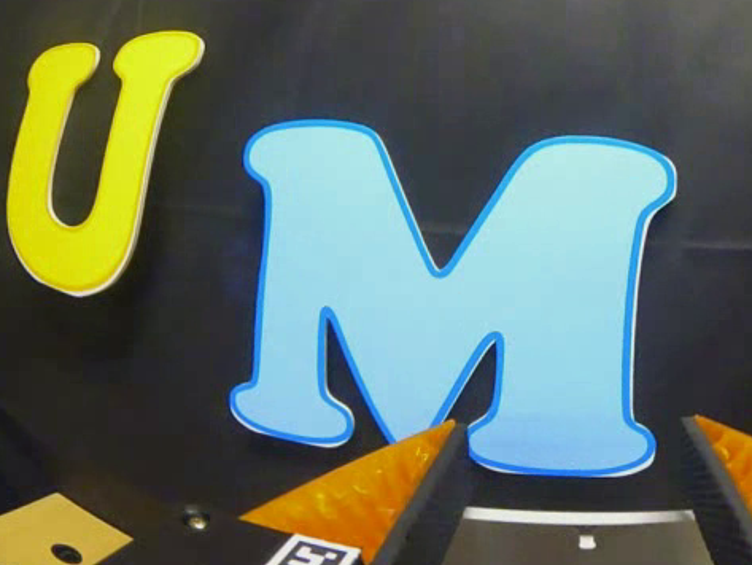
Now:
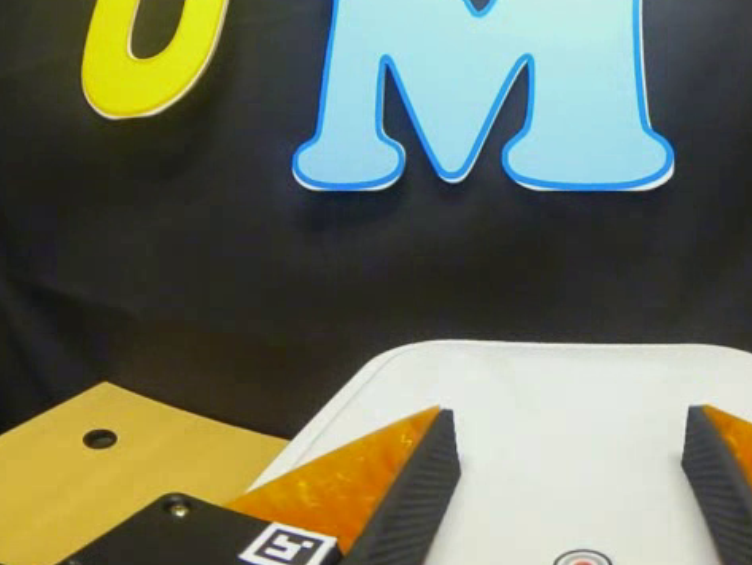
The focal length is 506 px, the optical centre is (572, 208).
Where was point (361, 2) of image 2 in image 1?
[296, 227]
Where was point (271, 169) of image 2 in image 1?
[207, 391]
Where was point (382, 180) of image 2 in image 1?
[329, 439]
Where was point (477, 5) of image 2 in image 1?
[438, 259]
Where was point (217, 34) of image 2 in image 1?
[137, 219]
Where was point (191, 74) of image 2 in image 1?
[113, 265]
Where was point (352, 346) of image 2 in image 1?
hidden
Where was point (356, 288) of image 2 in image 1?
hidden
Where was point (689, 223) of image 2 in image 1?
[661, 491]
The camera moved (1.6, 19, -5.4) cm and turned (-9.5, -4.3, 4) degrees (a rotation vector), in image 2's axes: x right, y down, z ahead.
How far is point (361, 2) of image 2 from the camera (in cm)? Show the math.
Same point in image 1: (296, 227)
Lens distortion: too large to triangulate
Depth ≈ 41.2 cm
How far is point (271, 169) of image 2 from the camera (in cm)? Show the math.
Same point in image 1: (207, 391)
Lens distortion: too large to triangulate
Depth ≈ 43.3 cm
